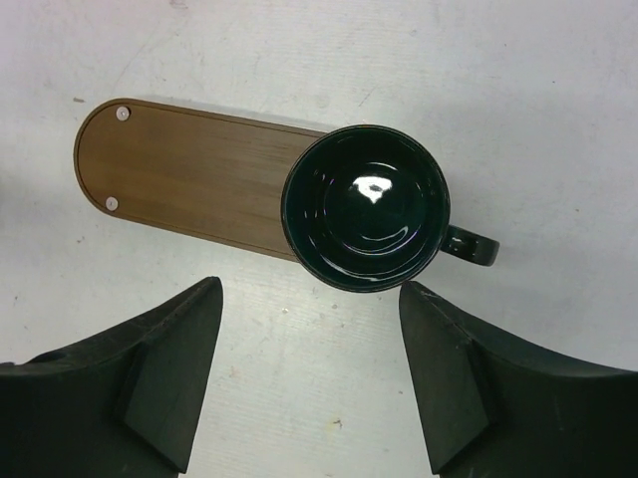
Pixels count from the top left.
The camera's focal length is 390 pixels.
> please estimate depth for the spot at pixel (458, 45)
11.5 inches
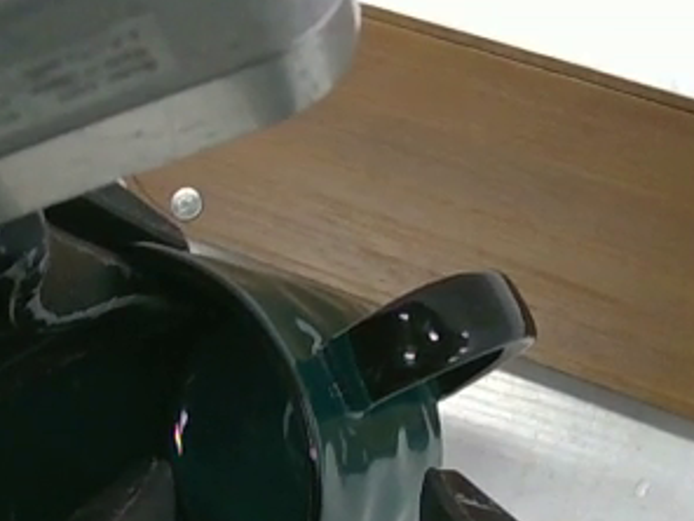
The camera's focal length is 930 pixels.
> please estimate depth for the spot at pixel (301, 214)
12.9 inches
